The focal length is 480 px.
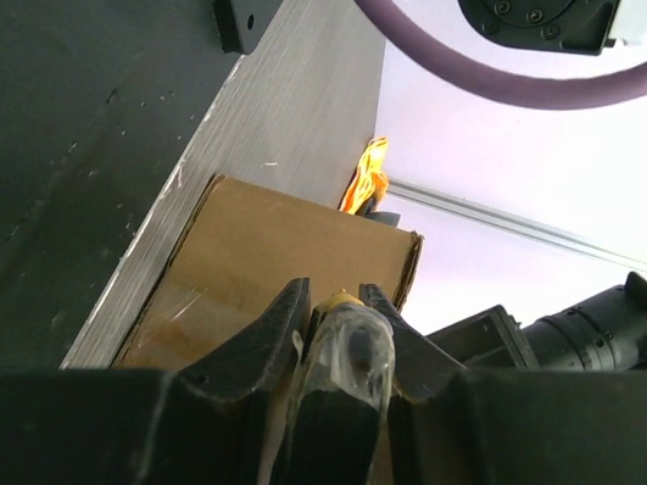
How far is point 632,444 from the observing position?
30mm

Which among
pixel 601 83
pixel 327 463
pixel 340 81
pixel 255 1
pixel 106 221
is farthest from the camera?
pixel 340 81

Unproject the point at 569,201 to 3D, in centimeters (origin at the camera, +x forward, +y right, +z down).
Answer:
(86.6, 45.8, -7.6)

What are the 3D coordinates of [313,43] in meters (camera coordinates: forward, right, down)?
(0.319, -0.007, -0.135)

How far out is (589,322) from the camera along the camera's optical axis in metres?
0.33

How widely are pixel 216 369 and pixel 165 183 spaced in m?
0.13

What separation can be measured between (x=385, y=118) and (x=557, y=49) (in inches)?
25.50

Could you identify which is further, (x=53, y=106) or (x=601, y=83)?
(x=53, y=106)

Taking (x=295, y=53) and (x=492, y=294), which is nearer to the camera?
(x=295, y=53)

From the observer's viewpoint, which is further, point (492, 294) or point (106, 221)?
point (492, 294)

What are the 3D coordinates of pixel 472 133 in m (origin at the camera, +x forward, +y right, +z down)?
(0.791, 0.251, -0.184)

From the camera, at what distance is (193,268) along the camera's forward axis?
21.8 cm

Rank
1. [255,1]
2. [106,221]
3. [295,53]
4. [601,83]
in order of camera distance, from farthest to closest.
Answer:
1. [295,53]
2. [255,1]
3. [106,221]
4. [601,83]

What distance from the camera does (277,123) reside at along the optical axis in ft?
1.00

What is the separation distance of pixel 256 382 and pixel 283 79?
0.25 meters

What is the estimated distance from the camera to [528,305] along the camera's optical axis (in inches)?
36.65

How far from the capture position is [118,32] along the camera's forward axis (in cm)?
13.6

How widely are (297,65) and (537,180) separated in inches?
26.56

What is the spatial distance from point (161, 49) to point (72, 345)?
107mm

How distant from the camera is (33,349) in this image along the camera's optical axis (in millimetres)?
151

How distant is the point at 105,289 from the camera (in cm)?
17.8

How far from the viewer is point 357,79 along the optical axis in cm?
50.6

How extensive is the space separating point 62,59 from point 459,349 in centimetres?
25.7
